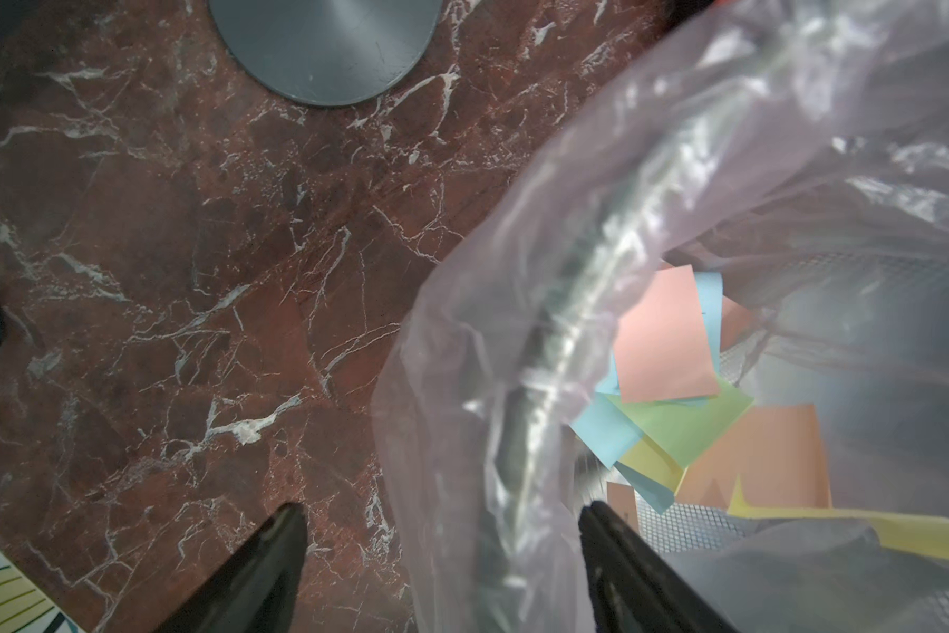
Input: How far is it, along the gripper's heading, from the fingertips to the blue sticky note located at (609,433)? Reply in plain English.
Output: Projected onto the approach axis, the distance from the fingertips to the blue sticky note located at (609,433) comes to 0.121 m.
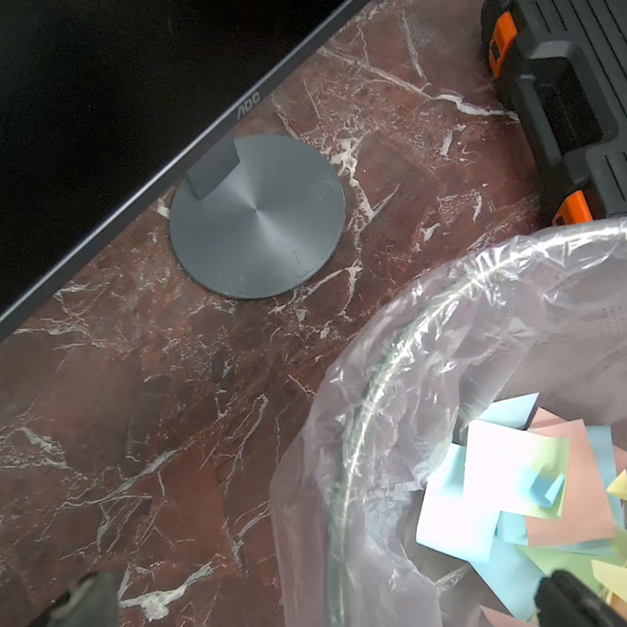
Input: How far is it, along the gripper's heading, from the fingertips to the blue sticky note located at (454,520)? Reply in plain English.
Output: Projected onto the approach axis, the distance from the fingertips to the blue sticky note located at (454,520) comes to 0.153 m.
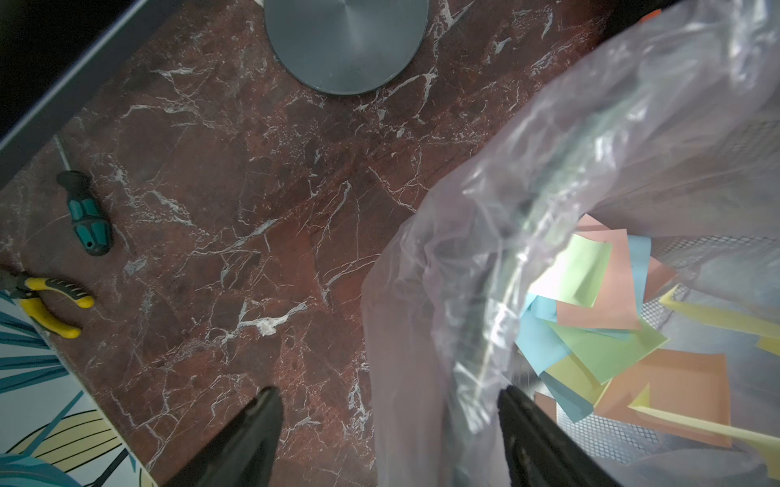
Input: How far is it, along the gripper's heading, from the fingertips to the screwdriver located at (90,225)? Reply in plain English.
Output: Projected onto the approach axis, the distance from the fingertips to the screwdriver located at (90,225) comes to 0.231 m.
